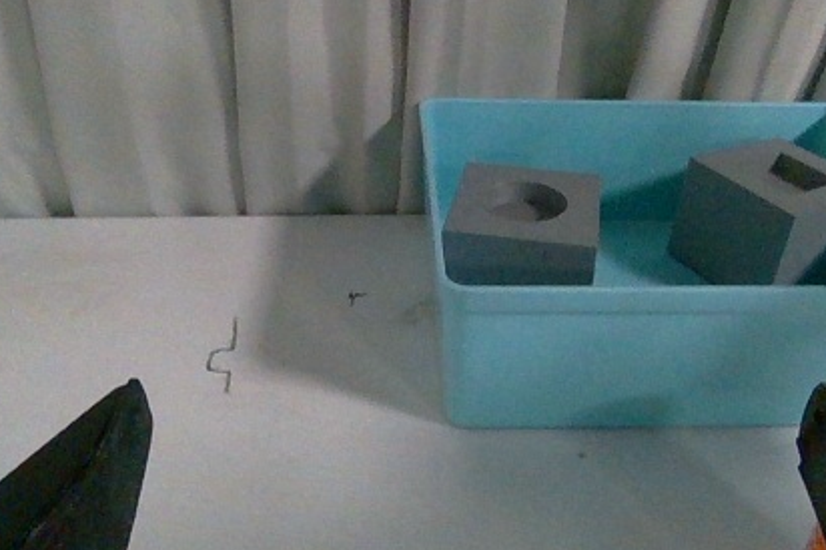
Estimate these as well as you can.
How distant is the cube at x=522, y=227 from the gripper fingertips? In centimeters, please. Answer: The gap is 36.1 cm.
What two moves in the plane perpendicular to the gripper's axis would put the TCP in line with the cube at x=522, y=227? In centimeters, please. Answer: Move 6.9 cm to the right and 16.0 cm down.
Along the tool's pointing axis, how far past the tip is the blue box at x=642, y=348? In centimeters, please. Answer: The blue box is 24.3 cm ahead.
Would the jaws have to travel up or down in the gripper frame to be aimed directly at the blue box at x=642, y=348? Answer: Move the gripper down.
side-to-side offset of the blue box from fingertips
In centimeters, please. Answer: Roughly 12.2 cm to the right.
